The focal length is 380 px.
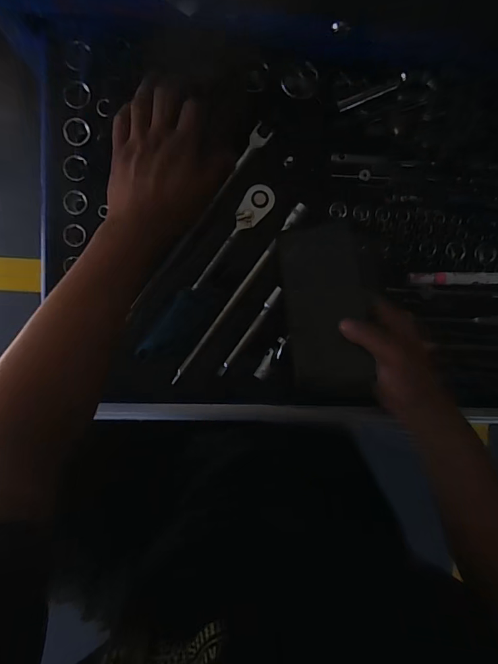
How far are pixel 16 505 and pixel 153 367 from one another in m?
0.182

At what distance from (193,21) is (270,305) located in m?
0.280

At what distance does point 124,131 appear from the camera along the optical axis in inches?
14.84

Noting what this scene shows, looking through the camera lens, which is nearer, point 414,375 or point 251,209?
point 414,375

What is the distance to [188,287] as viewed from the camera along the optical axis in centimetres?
42.8

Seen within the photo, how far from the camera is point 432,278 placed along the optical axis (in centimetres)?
43.3

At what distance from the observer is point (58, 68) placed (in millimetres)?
390

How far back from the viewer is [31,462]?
291 millimetres

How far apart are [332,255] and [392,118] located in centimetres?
17.7

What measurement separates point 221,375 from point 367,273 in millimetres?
196

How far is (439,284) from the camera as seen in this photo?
43.6 cm

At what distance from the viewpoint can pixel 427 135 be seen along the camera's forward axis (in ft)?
1.431

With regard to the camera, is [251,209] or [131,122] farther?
[251,209]

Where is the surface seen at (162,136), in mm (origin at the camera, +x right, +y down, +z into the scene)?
(-86, -193, 378)

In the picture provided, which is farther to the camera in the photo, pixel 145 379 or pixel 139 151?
pixel 145 379

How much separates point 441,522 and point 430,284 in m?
0.254

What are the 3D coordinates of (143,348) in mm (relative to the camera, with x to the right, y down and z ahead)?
(-116, 19, 421)

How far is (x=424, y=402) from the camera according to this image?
1.225 feet

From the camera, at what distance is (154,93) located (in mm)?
373

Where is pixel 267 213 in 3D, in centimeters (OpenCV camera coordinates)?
(2.1, -13.4, 43.0)

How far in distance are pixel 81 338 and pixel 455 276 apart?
403 millimetres
